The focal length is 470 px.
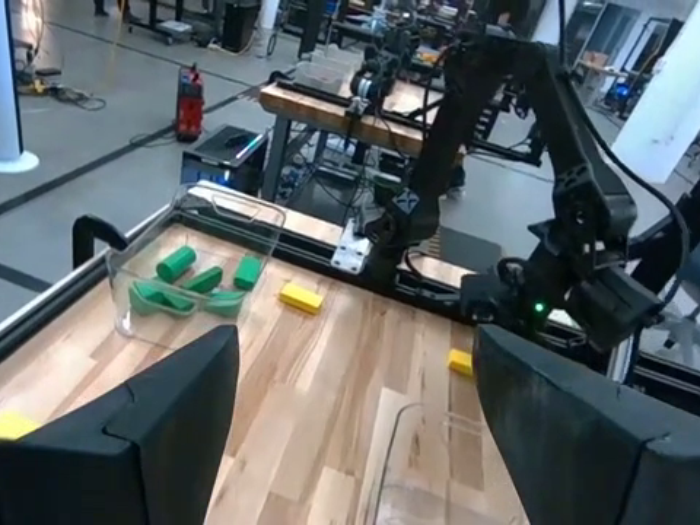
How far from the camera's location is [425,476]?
52.2 cm

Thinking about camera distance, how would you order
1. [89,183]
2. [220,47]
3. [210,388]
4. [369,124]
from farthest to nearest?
[220,47] > [89,183] > [369,124] > [210,388]

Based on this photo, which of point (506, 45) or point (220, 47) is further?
point (220, 47)

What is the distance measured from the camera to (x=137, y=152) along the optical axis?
3.004 m

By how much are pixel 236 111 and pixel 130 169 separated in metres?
1.494

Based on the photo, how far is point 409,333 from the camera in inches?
28.75

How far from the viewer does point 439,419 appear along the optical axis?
0.599 meters

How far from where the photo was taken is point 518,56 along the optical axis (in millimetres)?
558

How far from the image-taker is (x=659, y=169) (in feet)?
16.034

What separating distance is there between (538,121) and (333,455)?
1.441 feet

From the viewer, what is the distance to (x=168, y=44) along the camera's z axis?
17.424ft

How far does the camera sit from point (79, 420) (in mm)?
60

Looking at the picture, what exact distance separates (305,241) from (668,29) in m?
5.414

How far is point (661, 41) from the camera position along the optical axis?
15.660ft

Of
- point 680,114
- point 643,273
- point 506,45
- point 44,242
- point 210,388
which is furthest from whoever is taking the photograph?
point 680,114

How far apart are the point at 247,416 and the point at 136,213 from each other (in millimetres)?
2190

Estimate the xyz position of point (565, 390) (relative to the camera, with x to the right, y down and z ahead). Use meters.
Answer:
(0.034, 0.020, 0.077)

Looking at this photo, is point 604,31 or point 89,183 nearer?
point 89,183

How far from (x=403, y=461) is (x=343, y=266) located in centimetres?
35.3

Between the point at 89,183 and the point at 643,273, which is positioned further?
the point at 89,183

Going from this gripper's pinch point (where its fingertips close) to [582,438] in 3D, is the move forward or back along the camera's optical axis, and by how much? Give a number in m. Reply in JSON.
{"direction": "back", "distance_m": 0.037}

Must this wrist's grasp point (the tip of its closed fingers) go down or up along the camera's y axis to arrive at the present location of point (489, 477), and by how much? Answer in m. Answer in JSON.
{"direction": "down", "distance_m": 0.225}

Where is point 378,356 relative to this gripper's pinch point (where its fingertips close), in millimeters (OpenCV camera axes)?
(36, 112, 558)

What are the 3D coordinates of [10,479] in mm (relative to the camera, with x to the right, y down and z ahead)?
(-27, 17, 35)

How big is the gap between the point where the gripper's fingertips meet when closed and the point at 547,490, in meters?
0.046

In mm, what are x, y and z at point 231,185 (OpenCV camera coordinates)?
(-489, -313, 1912)

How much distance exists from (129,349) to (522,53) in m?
0.577
